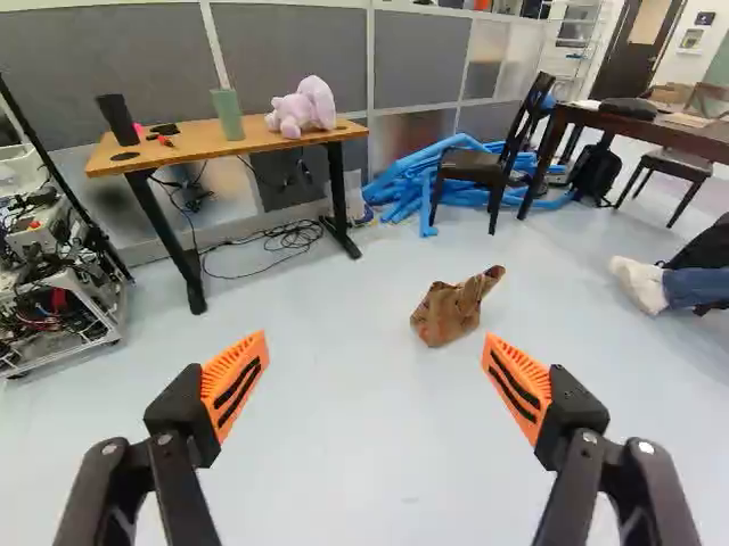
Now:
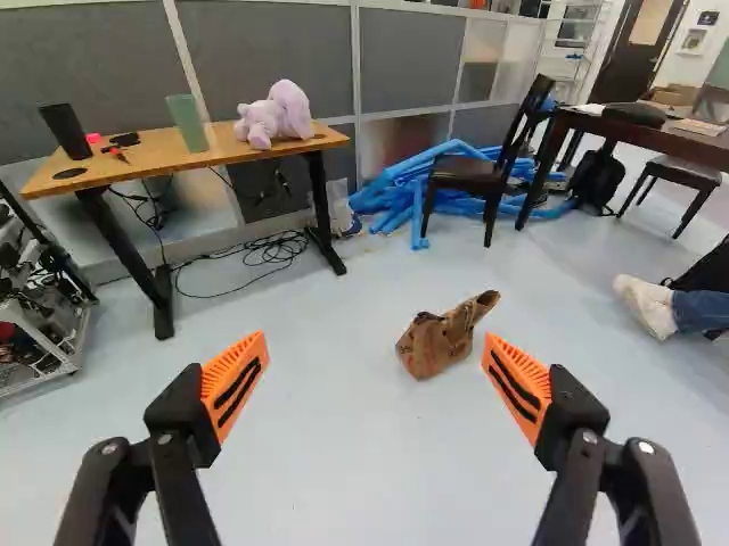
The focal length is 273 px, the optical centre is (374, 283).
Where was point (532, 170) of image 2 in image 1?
[534, 163]
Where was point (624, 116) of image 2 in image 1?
[617, 110]
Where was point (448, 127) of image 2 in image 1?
[454, 123]
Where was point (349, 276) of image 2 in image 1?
[363, 260]
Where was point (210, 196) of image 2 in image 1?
[233, 185]
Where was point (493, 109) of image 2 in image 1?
[497, 106]
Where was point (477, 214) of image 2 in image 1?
[482, 205]
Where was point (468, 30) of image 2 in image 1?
[473, 30]
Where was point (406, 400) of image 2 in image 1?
[421, 364]
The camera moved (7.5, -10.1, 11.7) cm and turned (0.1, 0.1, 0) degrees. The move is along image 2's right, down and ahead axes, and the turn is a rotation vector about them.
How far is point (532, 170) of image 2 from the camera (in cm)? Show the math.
Match in image 1: (534, 163)
Lens distortion: small
Corrected for the turn = (534, 163) rotated by (-0.1, -0.1, 0) degrees = (533, 164)
Parallax in y = 164 - 170 = -6 px, too small to triangulate
Estimated depth ≈ 219.0 cm
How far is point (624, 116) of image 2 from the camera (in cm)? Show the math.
Match in image 1: (617, 110)
Lens distortion: too large to triangulate
Estimated depth ≈ 118.2 cm
